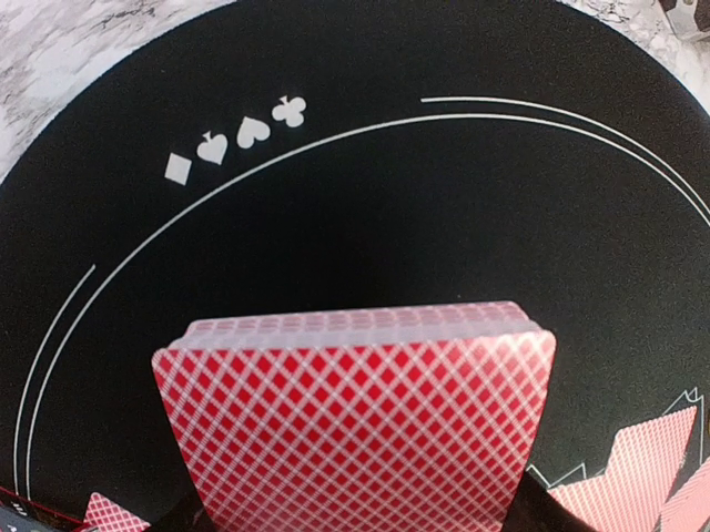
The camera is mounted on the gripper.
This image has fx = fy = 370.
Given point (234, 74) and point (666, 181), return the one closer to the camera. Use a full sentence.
Between point (234, 74) and point (666, 181), the one that comes first in depth is point (234, 74).
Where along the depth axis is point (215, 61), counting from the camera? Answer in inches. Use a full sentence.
Looking through the camera, point (215, 61) is about 3.4 inches away.
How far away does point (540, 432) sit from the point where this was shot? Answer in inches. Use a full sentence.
Looking through the camera, point (540, 432) is about 4.2 inches away.
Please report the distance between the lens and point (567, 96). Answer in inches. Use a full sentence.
Relative to the camera, point (567, 96) sits at a depth of 4.0 inches.
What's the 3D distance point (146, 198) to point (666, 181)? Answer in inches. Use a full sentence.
The 3D distance between point (146, 198) and point (666, 181) comes to 7.0 inches.
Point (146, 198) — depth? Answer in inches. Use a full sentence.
Point (146, 198) appears at a camera distance of 3.4 inches.
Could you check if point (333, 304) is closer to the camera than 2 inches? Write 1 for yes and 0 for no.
0
